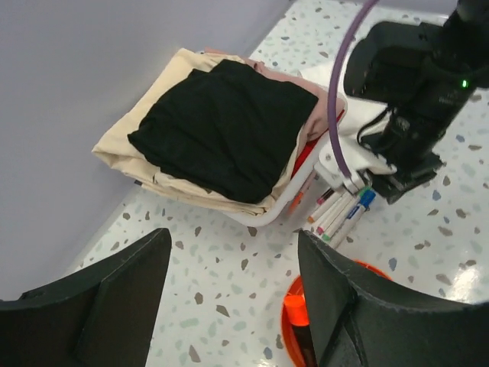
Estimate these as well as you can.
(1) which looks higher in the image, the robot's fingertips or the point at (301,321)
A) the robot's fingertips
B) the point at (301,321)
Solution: A
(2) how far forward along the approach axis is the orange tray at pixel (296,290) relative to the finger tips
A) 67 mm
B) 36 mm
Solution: A
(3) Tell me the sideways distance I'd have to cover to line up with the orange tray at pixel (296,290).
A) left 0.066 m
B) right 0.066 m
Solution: B
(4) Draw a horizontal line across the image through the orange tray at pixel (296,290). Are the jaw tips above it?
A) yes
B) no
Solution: A
